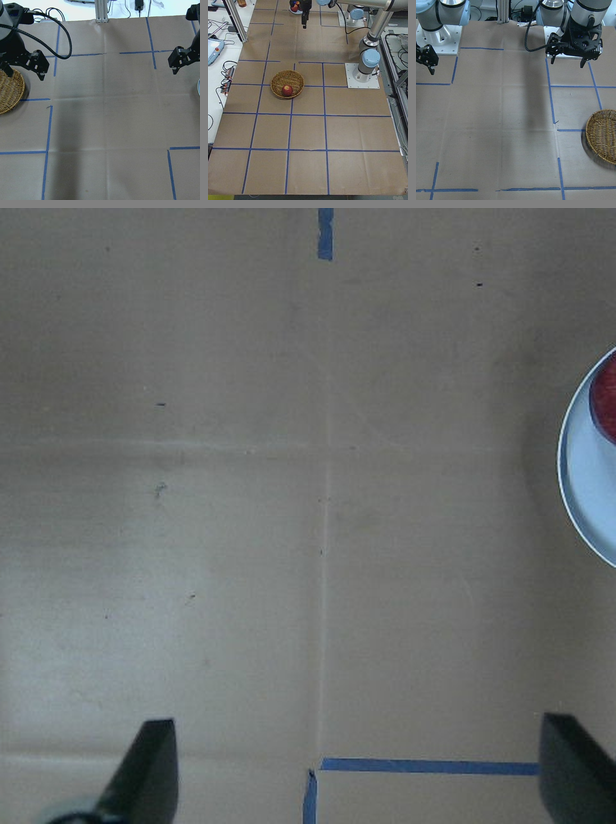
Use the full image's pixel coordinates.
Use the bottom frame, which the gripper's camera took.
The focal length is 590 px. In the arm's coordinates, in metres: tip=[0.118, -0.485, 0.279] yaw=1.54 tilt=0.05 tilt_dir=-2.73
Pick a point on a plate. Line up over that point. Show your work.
Plate: pixel (591, 504)
Going straight down, the gripper lands at: (336, 576)
Gap right in the picture ≈ 0.180 m
Gap up in the picture ≈ 0.052 m
Picture right, in the arm's axes = (cos(yaw), sin(yaw)) = (cos(1.54), sin(1.54)) = (0.031, 1.000)
Picture up, in the arm's axes = (-sin(yaw), cos(yaw)) = (-1.000, 0.031)
Move = gap right × picture right + gap up × picture up = 0.180 × (0.031, 1.000) + 0.052 × (-1.000, 0.031) = (-0.046, 0.182) m
Goal = tip + move = (0.118, -0.485) + (-0.046, 0.182) = (0.072, -0.303) m
Distance to move = √((-0.046)² + 0.182²) = 0.188 m
Lined up before the move (within 0.02 m)? 0.188 ≥ 0.02, so no
